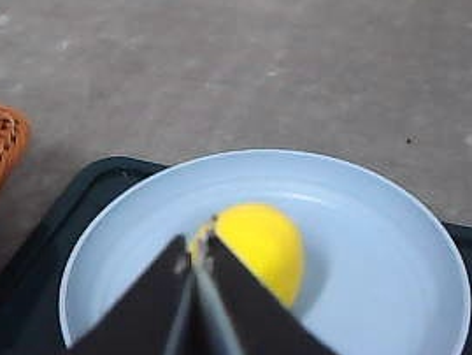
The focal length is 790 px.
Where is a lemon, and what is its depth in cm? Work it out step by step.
Position in the image: (264, 238)
Endpoints: (224, 211), (302, 273)
Size in pixels = sqrt((302 - 224)^2 + (273 - 211)^2) = 100 px
True size: about 4.8 cm
Depth = focal length * true size / size in pixels = 790 * 4.8 / 100 = 37.9 cm
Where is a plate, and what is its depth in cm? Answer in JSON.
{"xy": [385, 285], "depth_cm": 40.2}
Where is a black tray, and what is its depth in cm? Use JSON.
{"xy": [14, 341], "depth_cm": 40.2}
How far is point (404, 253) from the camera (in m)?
0.411
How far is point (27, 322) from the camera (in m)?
0.412
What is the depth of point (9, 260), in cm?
44.3
